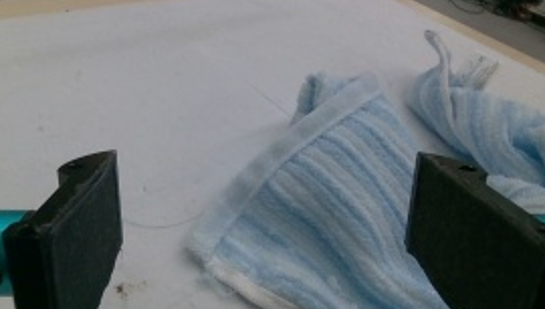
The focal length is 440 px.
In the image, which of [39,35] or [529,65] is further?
[529,65]

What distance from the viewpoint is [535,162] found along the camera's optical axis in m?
0.28

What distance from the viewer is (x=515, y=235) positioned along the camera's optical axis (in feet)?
0.24

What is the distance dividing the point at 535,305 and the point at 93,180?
7.5 cm

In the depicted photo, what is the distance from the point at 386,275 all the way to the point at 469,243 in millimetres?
114

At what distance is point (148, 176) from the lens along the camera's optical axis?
0.735 ft

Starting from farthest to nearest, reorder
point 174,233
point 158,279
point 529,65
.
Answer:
point 529,65 → point 174,233 → point 158,279

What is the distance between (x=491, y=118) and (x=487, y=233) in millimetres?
251

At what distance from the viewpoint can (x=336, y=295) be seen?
19.0 cm

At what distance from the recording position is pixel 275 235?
0.659ft

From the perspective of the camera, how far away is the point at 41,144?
0.723ft

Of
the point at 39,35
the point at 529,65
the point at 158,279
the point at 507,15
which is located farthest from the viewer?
the point at 507,15

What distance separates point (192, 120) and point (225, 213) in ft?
0.29

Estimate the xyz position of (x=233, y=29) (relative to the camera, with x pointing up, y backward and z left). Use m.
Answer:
(0.111, -0.390, 0.036)

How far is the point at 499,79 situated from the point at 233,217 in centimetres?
35.9

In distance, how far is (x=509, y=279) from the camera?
2.90 inches

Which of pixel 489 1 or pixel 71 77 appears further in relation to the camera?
pixel 489 1

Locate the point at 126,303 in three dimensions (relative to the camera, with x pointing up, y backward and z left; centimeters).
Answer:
(-5.9, -16.8, 5.8)

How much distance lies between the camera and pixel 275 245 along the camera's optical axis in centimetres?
20.0

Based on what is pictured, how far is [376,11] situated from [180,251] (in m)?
0.43

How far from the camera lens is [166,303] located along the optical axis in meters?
0.17

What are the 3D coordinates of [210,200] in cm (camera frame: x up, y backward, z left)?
(-2.4, -22.4, 3.2)

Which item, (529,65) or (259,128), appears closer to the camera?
(259,128)
